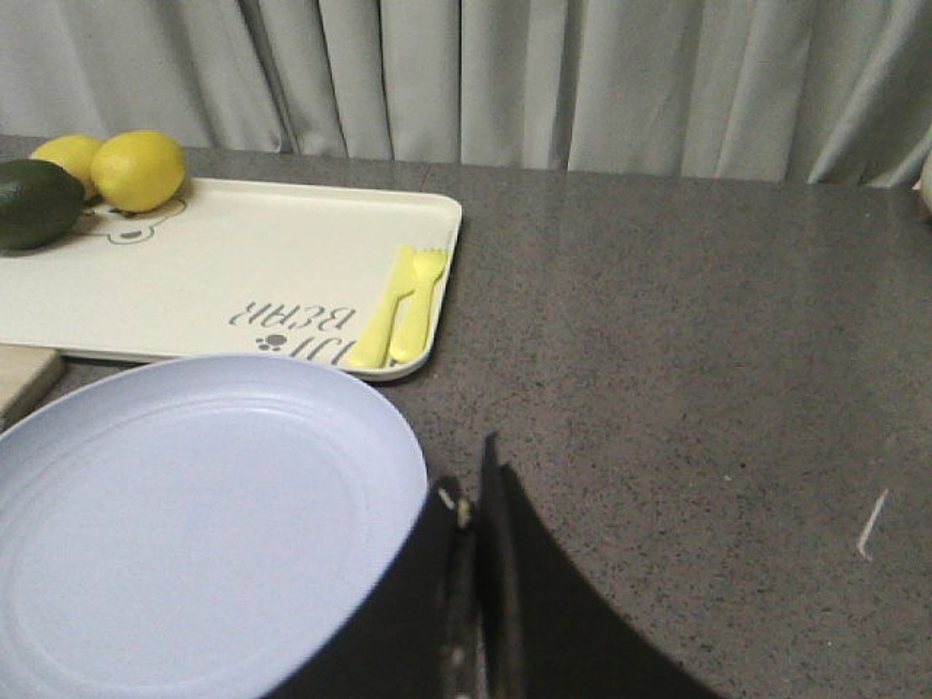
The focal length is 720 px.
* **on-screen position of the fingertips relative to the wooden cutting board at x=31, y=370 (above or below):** below
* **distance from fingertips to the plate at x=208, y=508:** 29 centimeters
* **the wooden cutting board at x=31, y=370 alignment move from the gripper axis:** 26 centimeters left, 10 centimeters down
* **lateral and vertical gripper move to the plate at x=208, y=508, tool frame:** 13 centimeters left, 14 centimeters down
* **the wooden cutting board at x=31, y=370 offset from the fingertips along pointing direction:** 30 centimeters
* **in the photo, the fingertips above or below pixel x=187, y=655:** above
